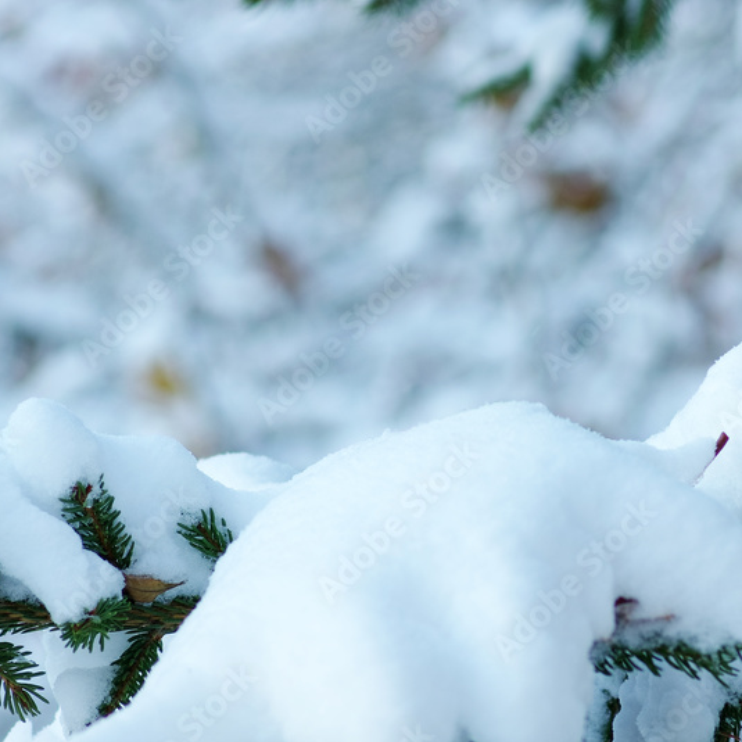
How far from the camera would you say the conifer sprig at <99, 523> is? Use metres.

0.578 m

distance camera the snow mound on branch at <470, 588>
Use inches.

18.5 in

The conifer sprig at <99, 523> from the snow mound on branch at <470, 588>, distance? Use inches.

7.8 in

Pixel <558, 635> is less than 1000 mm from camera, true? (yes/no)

Yes

